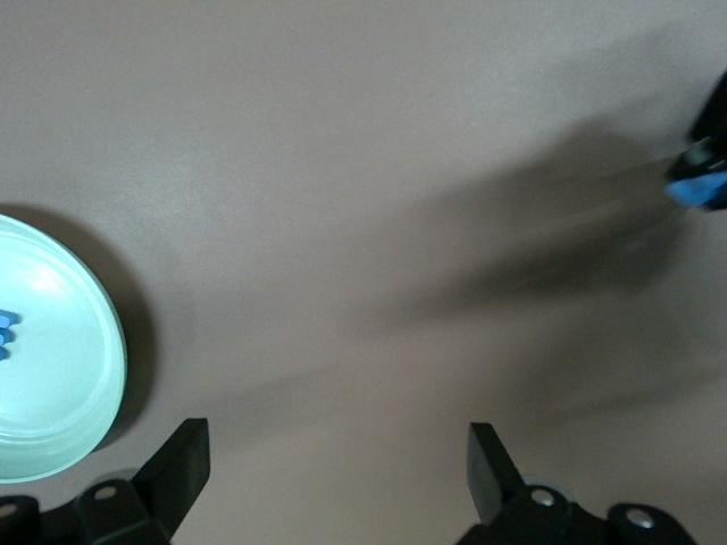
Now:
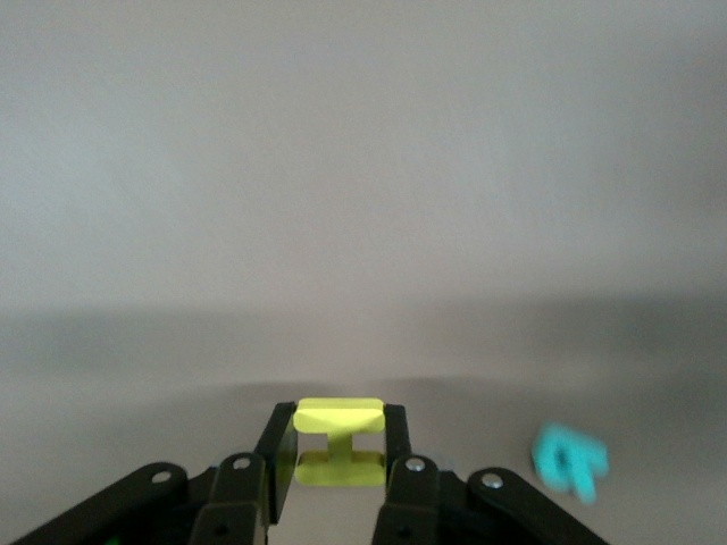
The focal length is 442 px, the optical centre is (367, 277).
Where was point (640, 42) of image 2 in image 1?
out of view
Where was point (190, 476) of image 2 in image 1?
on the gripper
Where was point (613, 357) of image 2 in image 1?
out of view
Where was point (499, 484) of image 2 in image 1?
on the gripper
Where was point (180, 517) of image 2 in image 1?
on the gripper
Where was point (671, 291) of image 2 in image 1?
out of view
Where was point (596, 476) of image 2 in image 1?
out of view
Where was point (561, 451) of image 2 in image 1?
out of view
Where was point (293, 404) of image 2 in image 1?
on the gripper
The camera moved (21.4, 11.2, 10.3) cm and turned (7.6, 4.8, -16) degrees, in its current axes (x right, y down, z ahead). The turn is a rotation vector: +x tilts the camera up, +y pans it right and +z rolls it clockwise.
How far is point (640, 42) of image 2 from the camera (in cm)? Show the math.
Match in image 1: out of view, so can't triangulate
Depth by eye ≈ 21.7 cm
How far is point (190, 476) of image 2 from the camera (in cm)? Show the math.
Match in image 1: it moves with the camera, so can't triangulate
Depth by eye ≈ 22.5 cm
